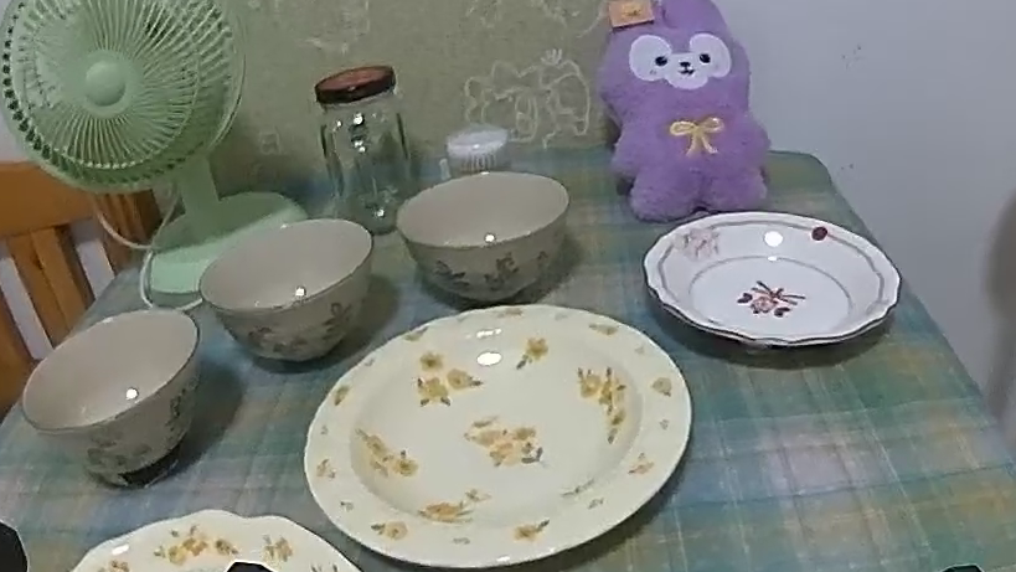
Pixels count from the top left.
If the image were mirrored left-to-right, which side would the purple plush toy be on relative to the green fan, right or left?
[A] left [B] right
Answer: A
Which of the green fan or the purple plush toy would come nearer the other if slid rightward in the camera's view?
[A] the purple plush toy [B] the green fan
Answer: B
Would nudging the camera rightward bring the small pink-rimmed plate near (764,279) closer to the middle of the view?
[A] no [B] yes
Answer: B
Which side edge of the image is the small pink-rimmed plate near (764,279) not close to, left or right?
[A] right [B] left
Answer: B
